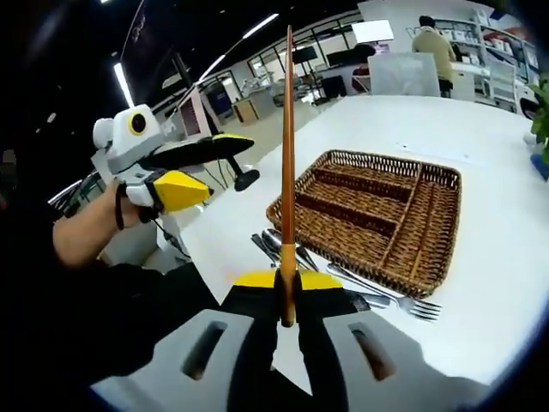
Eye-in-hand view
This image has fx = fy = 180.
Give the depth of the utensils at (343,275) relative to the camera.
Approx. 26 centimeters.

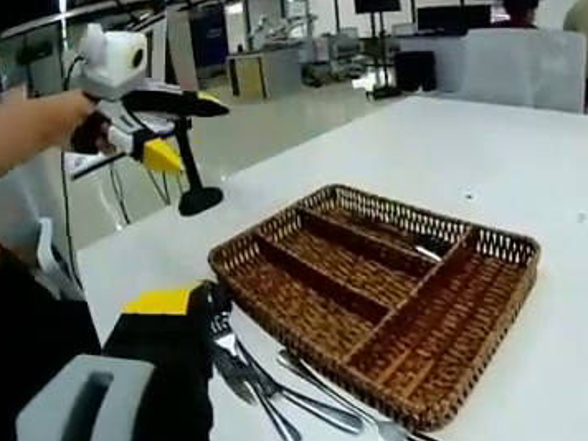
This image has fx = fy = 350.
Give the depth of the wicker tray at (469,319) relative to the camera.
Approx. 33 centimeters.

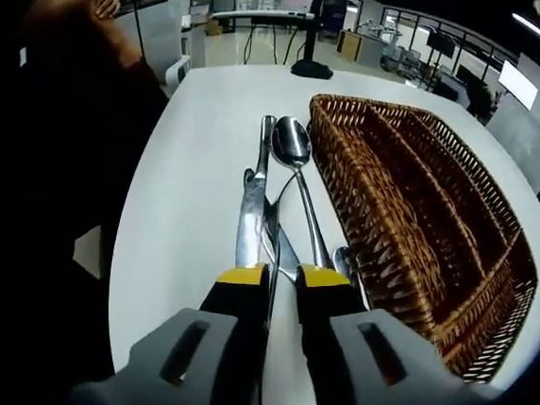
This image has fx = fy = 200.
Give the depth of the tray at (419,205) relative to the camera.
Approx. 16 centimeters.

